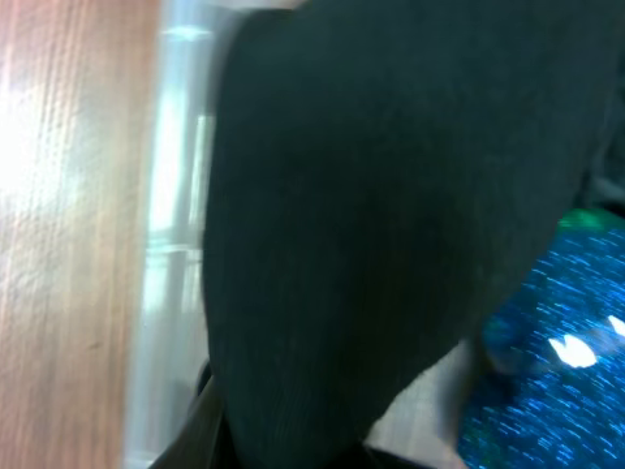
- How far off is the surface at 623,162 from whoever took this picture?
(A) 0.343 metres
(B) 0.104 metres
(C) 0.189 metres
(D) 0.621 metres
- C
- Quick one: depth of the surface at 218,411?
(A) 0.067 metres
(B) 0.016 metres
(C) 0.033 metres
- A
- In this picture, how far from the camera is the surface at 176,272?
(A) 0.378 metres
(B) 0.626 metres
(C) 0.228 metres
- C
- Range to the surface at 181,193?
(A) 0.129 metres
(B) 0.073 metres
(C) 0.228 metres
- C
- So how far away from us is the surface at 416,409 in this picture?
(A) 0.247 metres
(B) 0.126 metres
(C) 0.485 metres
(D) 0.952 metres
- A
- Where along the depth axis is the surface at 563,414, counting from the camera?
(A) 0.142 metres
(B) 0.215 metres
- B
